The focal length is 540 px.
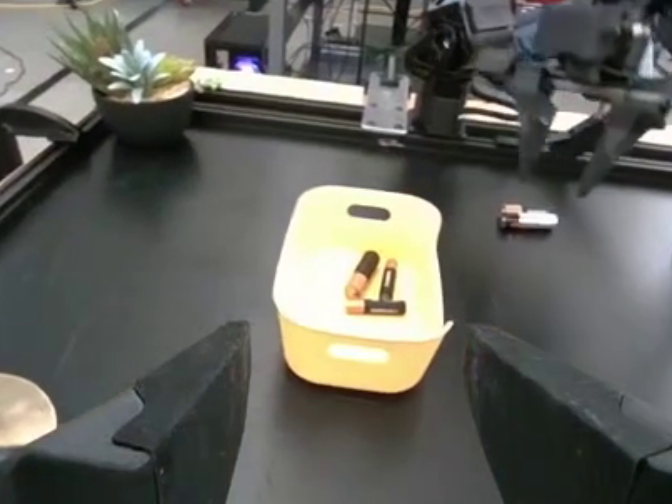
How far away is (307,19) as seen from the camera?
2.831 m

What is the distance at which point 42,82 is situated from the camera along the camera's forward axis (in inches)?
105.60

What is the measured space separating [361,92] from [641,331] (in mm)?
491

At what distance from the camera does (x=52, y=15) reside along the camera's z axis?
3.583m

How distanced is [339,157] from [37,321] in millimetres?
349

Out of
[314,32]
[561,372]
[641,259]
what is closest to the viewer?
[561,372]

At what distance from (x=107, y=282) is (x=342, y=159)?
0.292 m

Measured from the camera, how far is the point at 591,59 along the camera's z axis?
1.285ft

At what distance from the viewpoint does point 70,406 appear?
1.000 feet

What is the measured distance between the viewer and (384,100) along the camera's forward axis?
68.1 cm

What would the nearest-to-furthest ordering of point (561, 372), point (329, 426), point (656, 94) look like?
point (561, 372) → point (329, 426) → point (656, 94)

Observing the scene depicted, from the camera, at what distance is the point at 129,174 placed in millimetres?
520

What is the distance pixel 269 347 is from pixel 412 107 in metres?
0.423

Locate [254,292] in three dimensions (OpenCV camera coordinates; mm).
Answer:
(-62, 31, 402)

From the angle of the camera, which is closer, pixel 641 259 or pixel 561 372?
pixel 561 372

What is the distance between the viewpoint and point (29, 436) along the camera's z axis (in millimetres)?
266

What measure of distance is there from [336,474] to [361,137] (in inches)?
16.75

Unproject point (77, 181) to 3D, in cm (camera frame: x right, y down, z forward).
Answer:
(-24.6, -6.8, 50.2)

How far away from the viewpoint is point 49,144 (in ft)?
1.710

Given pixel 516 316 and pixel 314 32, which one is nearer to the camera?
pixel 516 316

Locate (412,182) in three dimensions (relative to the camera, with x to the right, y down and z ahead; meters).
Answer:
(0.078, -0.072, 0.565)

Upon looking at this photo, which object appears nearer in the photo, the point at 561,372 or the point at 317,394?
the point at 561,372

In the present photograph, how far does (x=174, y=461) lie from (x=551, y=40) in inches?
16.81
